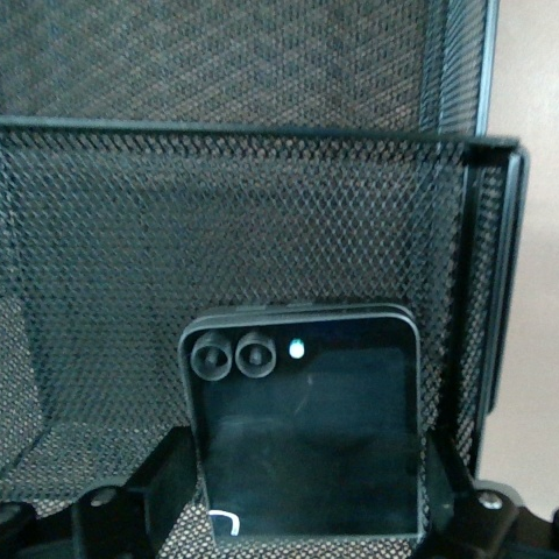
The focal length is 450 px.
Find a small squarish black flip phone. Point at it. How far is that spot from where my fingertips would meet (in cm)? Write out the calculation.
Where the fingertips would meet: pixel (314, 445), depth: about 16.4 cm
Small squarish black flip phone: pixel (304, 432), depth: about 14.1 cm
Ahead = object depth - fingertip depth = 14.1 - 16.4 = -2.3 cm
Right of the fingertips: about -0.2 cm
Down from the fingertips: about -1.2 cm
Distance = sqrt(ahead^2 + right^2 + down^2) = sqrt((-2.3)^2 + (-0.2)^2 + (-1.2)^2) = 2.6 cm
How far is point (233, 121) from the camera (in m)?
0.251
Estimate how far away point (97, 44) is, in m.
0.239
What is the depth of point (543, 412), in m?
0.302
